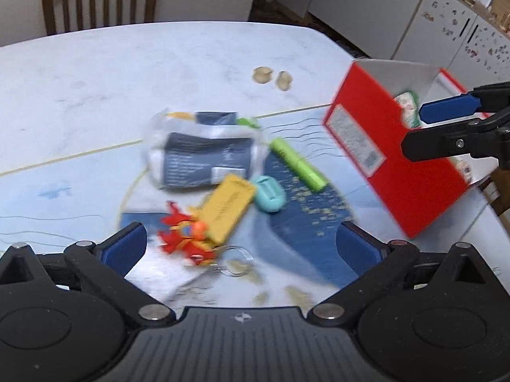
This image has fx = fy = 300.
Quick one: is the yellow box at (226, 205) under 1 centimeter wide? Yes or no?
No.

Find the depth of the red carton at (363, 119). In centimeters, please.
Looks like 34.7 centimeters.

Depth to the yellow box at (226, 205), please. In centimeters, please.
Looks like 25.5 centimeters.

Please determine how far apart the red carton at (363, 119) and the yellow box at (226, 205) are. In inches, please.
Around 8.2 inches.

